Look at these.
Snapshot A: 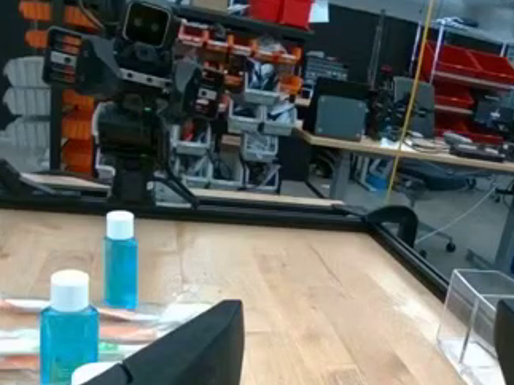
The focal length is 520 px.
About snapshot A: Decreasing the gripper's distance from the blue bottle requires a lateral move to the left.
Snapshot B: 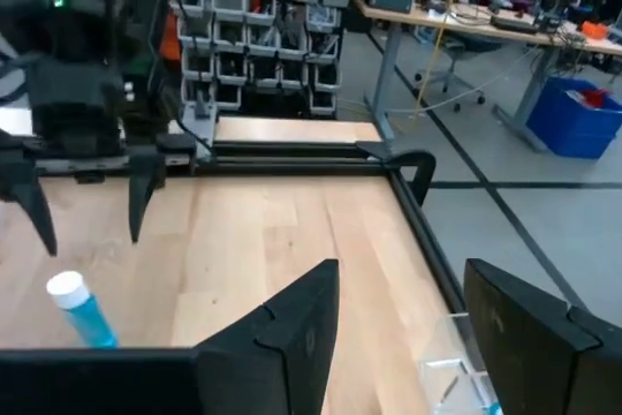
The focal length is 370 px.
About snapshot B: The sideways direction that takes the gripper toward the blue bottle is left.
